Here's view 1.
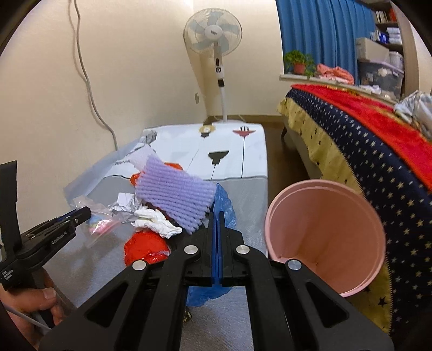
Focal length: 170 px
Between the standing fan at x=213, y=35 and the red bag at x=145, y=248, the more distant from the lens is the standing fan.
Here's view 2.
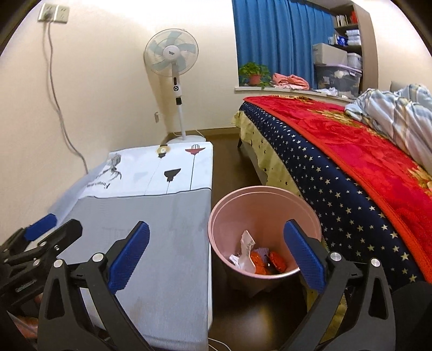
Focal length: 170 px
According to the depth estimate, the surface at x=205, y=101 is 1.527 m from the camera.
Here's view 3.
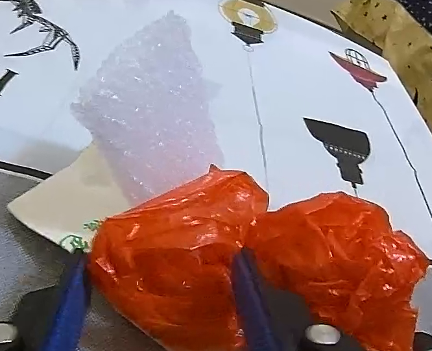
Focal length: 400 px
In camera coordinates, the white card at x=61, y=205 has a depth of 0.159 m.
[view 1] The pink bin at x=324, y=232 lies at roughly 0.344 m from the camera.
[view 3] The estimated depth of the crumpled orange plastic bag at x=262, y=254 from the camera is 0.124 m.
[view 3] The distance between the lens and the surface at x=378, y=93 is 0.379 m.
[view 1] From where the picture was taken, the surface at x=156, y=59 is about 0.656 m away.
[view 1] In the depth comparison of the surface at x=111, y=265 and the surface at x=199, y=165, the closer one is the surface at x=111, y=265.
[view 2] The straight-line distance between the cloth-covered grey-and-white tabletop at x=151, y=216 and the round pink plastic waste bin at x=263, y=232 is 0.333 m.
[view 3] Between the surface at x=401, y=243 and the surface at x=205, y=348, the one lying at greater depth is the surface at x=205, y=348.
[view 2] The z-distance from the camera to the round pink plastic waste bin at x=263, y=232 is 0.483 m.
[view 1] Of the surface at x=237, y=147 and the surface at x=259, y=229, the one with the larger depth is the surface at x=237, y=147.
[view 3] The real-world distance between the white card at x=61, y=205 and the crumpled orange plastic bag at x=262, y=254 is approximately 0.087 m.
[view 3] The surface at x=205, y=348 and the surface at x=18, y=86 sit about 0.182 m from each other.
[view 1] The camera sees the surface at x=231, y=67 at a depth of 1.273 m.
